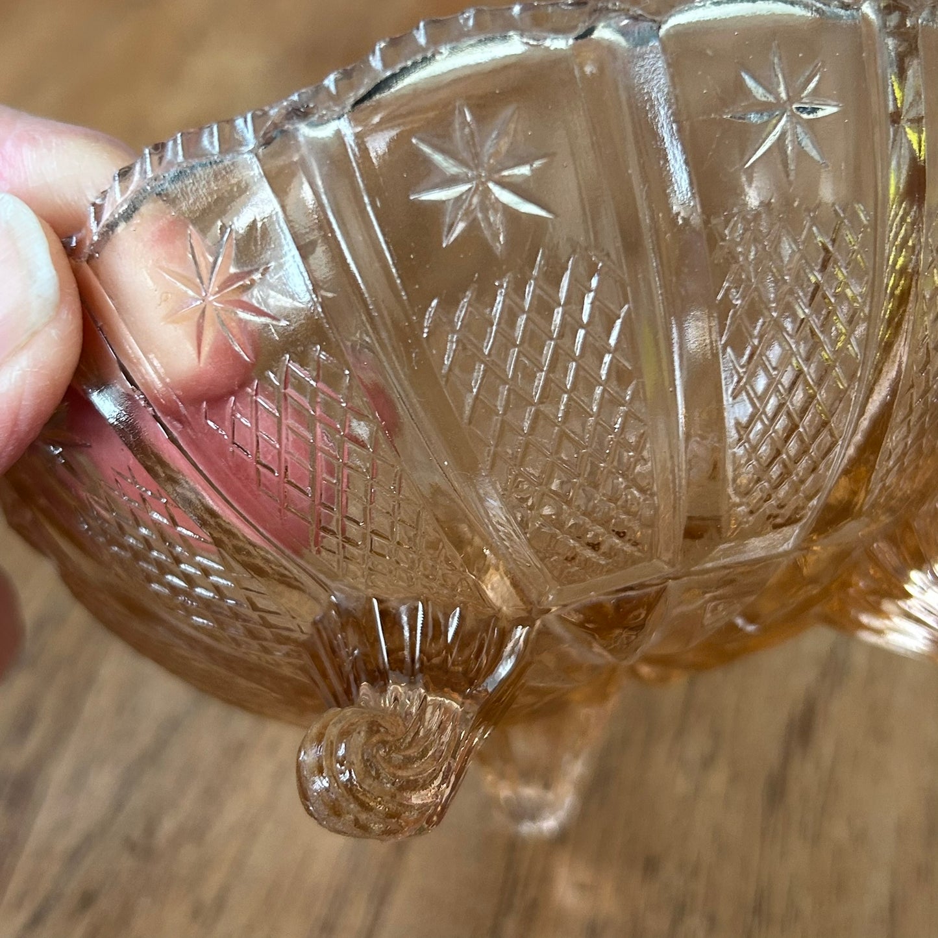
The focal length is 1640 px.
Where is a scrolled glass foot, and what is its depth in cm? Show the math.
Position in the image: (385, 763)
Endpoints: (304, 804), (473, 716)
Span in the image = √((473 - 304)² + (804 - 716)²) = 191 px
True span ≈ 2.1 cm
Depth = focal length · true span / span in the image = 1640 · 2.1 / 191 = 18.0 cm
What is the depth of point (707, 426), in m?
0.173
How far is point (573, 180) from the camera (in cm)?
15.6
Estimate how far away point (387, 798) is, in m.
0.178
